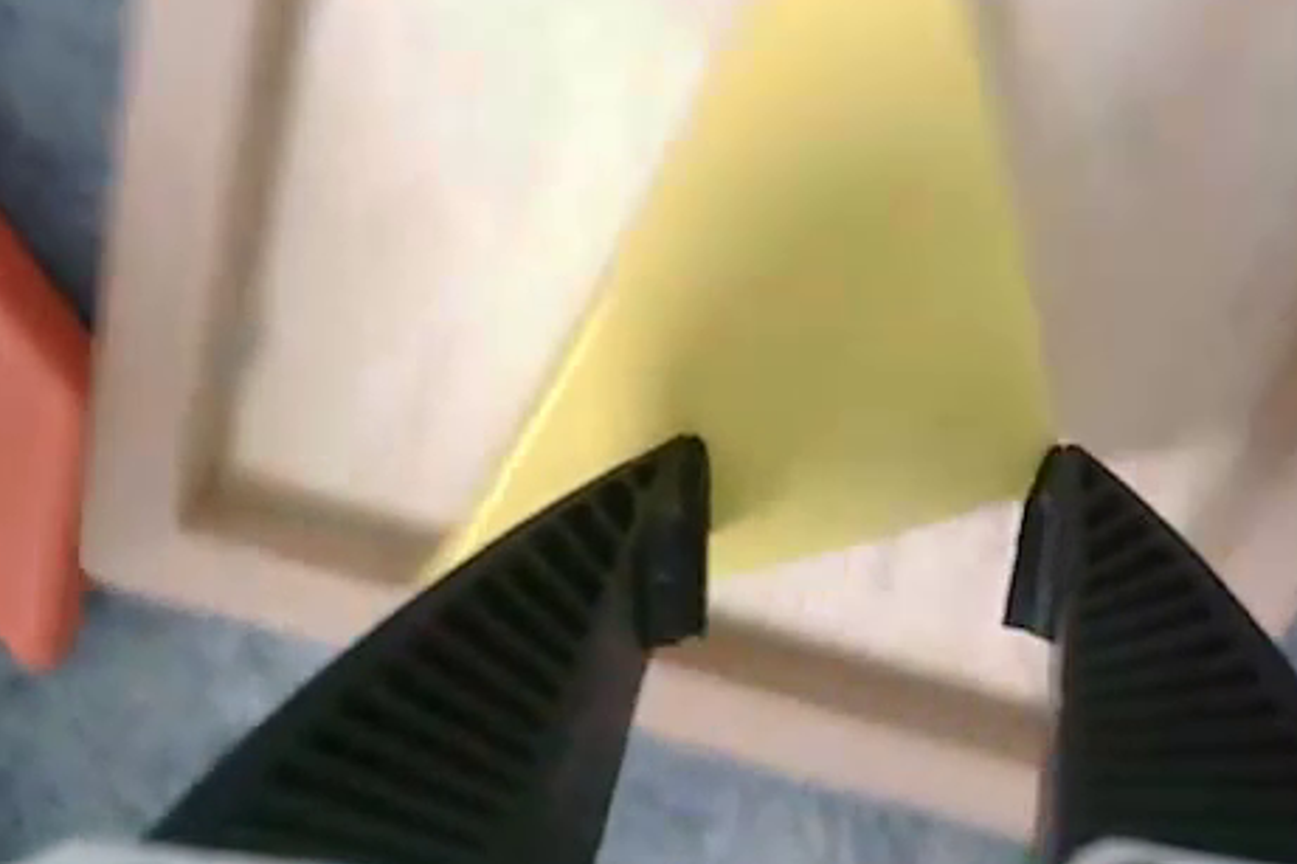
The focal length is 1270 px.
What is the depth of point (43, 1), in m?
0.114
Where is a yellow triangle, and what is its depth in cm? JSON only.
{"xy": [837, 249], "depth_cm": 11.9}
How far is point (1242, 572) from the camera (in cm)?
12.8
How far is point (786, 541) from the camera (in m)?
0.134
